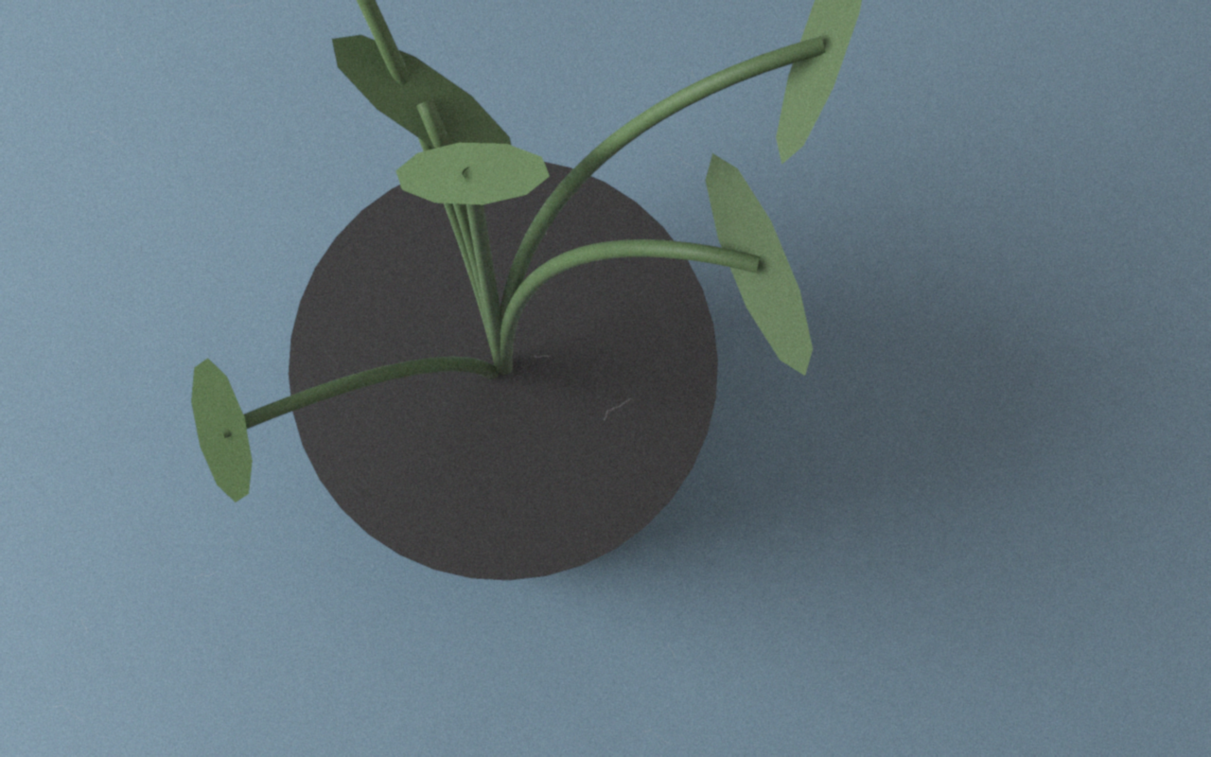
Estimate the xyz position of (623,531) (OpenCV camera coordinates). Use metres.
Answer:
(0.005, 0.041, 1.229)

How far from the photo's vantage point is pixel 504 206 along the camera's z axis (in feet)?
4.08

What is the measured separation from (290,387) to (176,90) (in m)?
0.16

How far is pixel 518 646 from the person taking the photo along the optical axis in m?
1.33

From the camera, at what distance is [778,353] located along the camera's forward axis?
101.9cm

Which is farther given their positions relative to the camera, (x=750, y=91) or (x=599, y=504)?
(x=750, y=91)

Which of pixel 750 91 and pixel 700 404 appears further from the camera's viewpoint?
pixel 750 91

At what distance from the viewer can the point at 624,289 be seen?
124.0 centimetres

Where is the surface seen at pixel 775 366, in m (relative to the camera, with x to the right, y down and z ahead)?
(0.050, -0.003, 1.342)

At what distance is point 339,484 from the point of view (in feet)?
4.04

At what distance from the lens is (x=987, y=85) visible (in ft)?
4.45

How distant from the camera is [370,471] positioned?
123.2 cm

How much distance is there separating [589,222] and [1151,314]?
0.20 m

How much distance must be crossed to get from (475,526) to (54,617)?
0.541 feet

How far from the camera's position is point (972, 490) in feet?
4.38

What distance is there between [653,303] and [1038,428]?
0.15m

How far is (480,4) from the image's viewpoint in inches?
53.63

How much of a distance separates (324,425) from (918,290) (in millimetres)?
205

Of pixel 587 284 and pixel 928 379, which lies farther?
pixel 928 379

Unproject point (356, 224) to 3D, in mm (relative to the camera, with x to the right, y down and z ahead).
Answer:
(-68, -42, 1244)

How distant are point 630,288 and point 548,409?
0.131 ft
